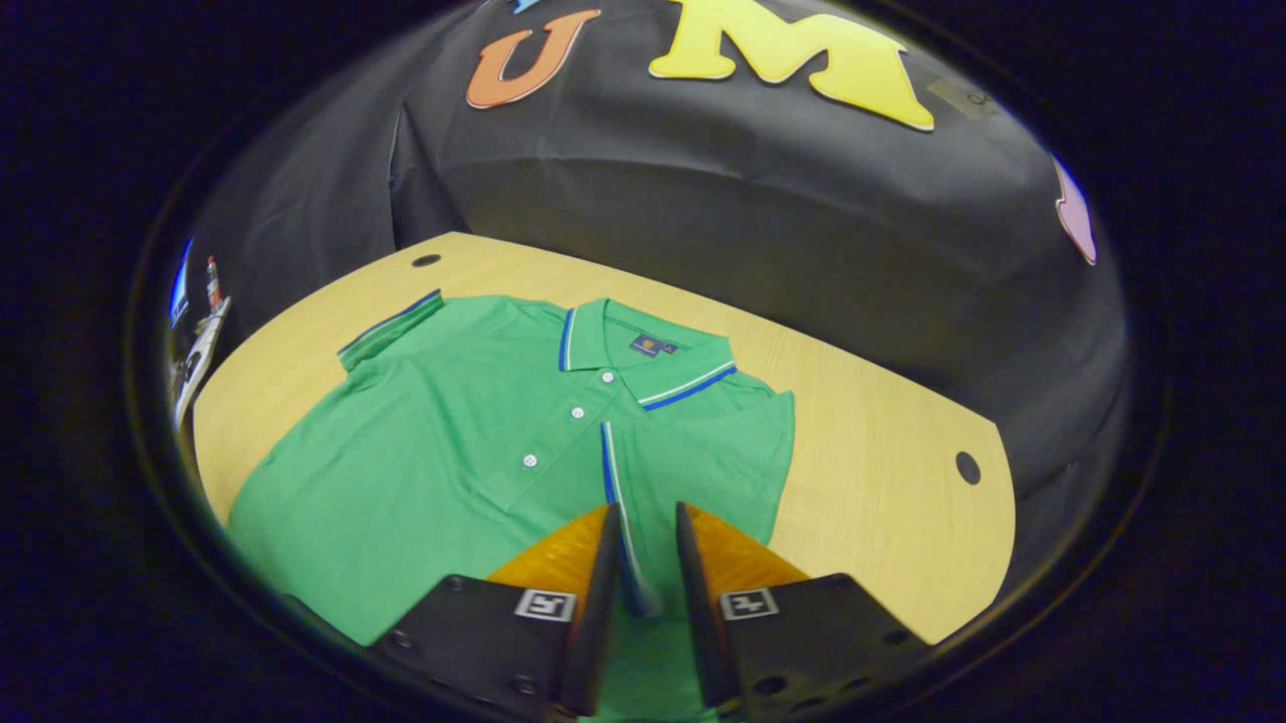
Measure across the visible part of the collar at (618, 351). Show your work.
Physical span: about 15.2 cm
Endpoints: (563, 333), (713, 383)
Span in pixels = sqrt((713 - 563)^2 + (383 - 333)^2) = 158 px
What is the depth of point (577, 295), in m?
0.388
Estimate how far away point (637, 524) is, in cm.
16.3
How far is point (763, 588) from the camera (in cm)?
6.5
